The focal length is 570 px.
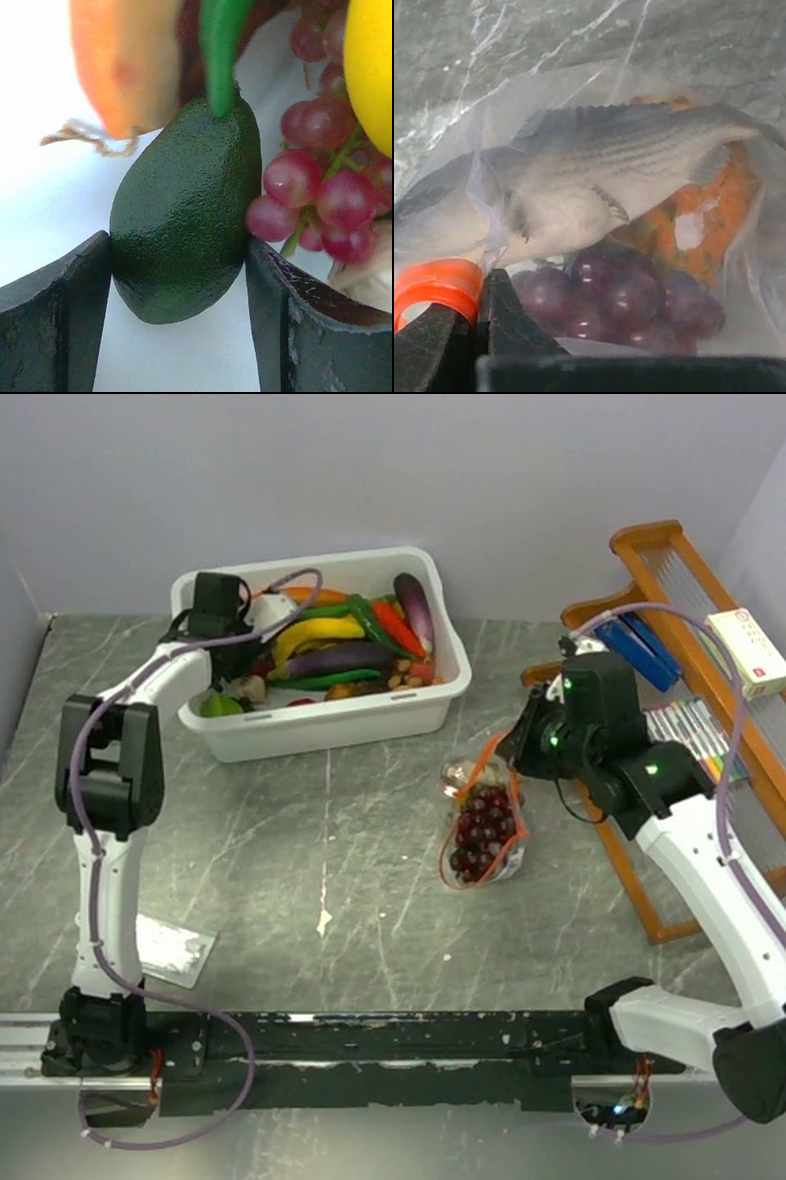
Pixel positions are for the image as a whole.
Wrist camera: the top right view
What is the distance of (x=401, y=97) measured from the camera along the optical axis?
0.423 m

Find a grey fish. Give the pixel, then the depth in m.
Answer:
(567, 178), 0.191 m

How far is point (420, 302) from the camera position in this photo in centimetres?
11.9

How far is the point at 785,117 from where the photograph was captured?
1.164ft

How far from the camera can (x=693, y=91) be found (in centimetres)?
36.8

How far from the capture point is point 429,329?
3.93 inches

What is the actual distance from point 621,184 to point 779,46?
7.95 inches

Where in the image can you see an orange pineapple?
(711, 213)

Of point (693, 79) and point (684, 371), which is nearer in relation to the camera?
point (684, 371)

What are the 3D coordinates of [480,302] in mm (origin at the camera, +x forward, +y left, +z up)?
(120, 24, -23)

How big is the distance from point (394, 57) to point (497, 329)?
0.376 metres

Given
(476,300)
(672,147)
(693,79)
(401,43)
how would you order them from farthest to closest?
(401,43)
(693,79)
(672,147)
(476,300)

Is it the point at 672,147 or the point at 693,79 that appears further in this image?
the point at 693,79

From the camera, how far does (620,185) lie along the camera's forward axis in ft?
0.658

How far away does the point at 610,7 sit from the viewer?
0.382m

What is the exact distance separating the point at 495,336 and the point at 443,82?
34.8cm

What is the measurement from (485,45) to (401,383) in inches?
14.20

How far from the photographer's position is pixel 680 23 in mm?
371

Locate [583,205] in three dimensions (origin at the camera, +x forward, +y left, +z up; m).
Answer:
(0.192, 0.003, -0.003)
